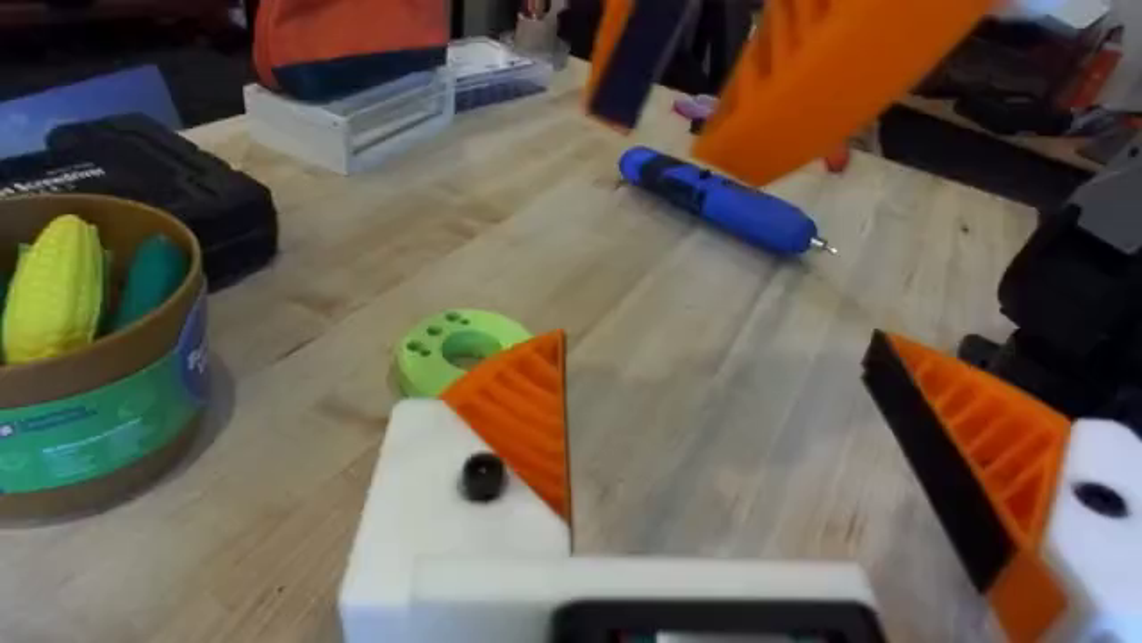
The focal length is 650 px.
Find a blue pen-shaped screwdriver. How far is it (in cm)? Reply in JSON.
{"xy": [723, 202], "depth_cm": 60.1}
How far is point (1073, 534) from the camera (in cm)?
11.8
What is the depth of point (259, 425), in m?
0.355
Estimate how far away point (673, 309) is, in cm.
50.5
